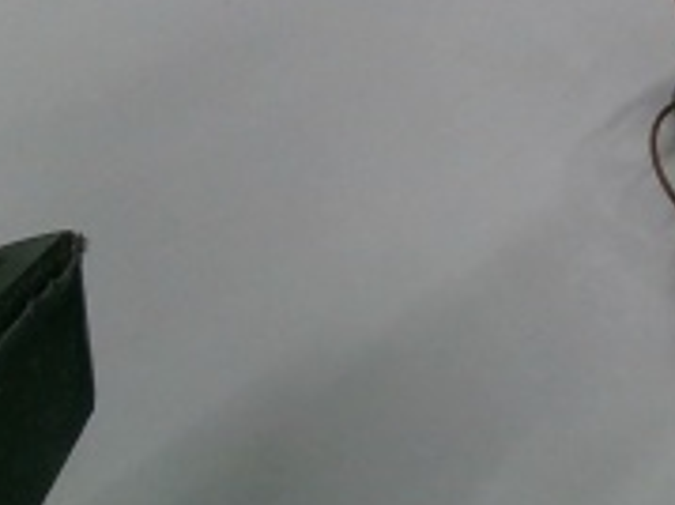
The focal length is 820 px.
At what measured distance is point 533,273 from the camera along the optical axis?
15.0 cm

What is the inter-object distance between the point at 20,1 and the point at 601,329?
139 mm

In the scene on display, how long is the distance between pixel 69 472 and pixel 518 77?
0.115 meters

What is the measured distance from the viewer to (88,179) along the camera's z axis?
0.159 metres

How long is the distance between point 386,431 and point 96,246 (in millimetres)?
63

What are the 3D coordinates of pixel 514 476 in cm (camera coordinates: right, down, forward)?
(2.9, 3.6, 13.4)

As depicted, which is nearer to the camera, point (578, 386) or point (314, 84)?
point (578, 386)

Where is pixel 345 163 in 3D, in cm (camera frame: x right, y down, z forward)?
(0.2, -1.7, 16.0)

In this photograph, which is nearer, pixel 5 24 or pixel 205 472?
pixel 205 472

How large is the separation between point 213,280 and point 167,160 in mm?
28

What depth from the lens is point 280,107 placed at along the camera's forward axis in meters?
0.166

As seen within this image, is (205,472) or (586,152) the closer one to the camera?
(205,472)

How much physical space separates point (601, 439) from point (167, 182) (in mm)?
91

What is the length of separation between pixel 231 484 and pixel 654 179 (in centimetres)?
9.8

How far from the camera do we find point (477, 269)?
0.493ft

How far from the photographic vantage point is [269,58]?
0.564 feet

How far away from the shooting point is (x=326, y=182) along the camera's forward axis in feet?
0.519

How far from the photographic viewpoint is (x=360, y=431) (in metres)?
0.137

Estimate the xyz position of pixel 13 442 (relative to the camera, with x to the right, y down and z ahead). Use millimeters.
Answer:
(-31, 18, 79)

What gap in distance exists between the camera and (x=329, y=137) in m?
0.163

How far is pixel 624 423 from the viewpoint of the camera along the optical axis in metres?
0.138
